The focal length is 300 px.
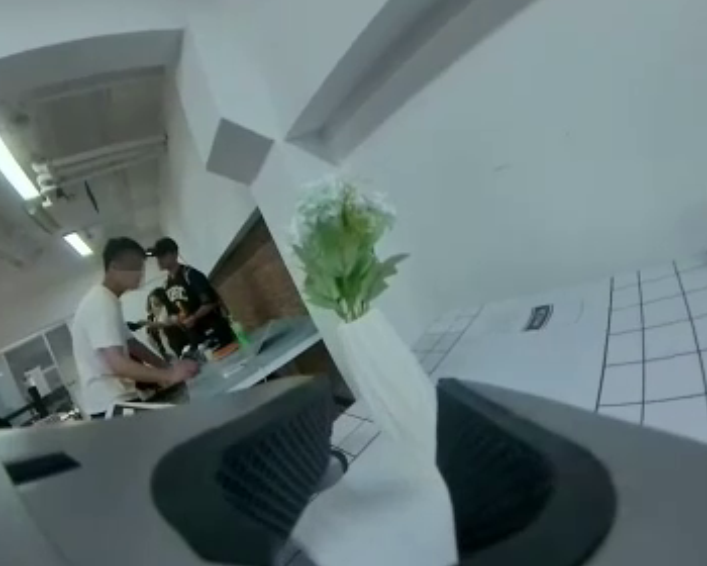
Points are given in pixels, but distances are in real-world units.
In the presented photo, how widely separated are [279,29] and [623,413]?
3.915ft

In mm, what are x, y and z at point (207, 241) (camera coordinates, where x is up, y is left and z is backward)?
(351, 1367, -2726)

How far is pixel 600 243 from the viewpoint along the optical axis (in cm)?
53.6

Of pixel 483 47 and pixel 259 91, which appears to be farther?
pixel 259 91

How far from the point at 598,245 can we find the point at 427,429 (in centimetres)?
56.3

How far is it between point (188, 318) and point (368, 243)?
232.4 cm

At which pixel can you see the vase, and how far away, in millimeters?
(380, 385), 295 millimeters

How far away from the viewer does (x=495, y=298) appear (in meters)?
0.822

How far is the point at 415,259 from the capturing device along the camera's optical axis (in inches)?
39.26

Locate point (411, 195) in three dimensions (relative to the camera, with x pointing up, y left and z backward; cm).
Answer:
(26.4, -17.3, -88.3)

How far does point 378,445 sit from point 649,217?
652mm

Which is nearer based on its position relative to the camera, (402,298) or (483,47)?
(483,47)

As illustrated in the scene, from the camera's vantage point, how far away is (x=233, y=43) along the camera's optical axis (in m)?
0.932

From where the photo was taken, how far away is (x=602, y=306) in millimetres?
418

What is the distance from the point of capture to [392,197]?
0.943 m

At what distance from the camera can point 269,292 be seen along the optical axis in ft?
7.718

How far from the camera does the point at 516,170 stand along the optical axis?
0.610 meters
